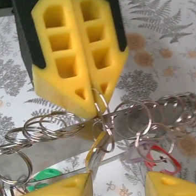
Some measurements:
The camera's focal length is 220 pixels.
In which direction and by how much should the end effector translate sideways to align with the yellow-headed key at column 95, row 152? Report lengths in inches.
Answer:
Left by 0.5 inches.
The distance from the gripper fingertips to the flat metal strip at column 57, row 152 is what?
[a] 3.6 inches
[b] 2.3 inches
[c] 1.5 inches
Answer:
[b]
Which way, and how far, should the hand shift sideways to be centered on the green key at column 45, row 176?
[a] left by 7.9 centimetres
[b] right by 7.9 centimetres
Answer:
[a]
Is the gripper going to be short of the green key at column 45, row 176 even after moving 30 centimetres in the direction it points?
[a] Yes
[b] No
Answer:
[b]
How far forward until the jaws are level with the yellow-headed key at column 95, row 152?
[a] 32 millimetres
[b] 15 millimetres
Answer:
[a]
